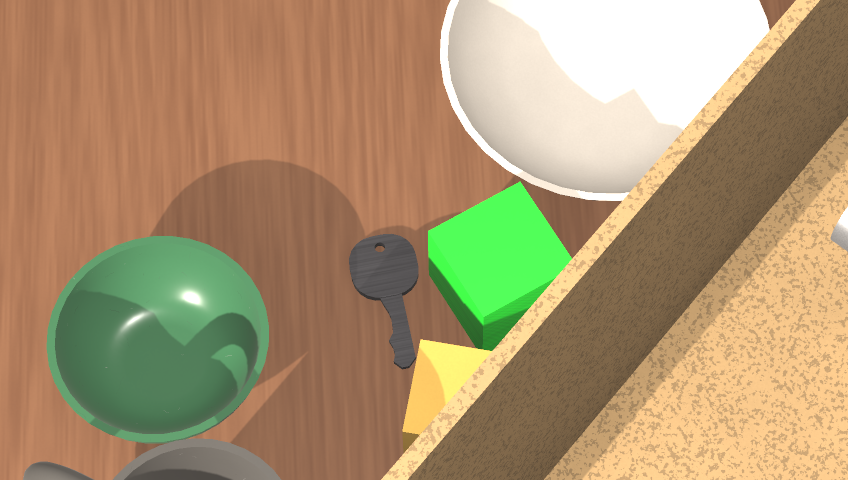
Question: To pick up the bowl seen at (x=158, y=339), how wide is it across, in metres? Leave out the unit.
Answer: 0.080

